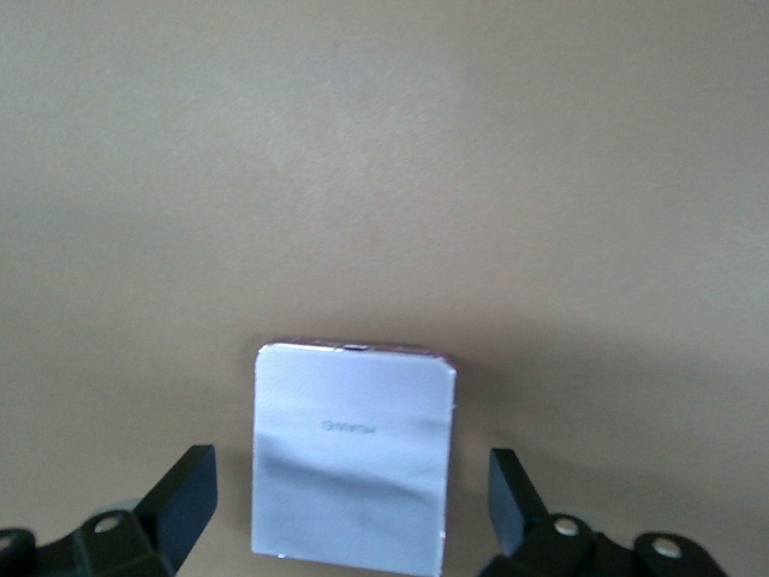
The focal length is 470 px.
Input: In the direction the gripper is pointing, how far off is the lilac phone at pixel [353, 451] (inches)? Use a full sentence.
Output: Along the gripper's pointing direction, the lilac phone at pixel [353, 451] lies ahead of the fingertips by 0.3 inches.
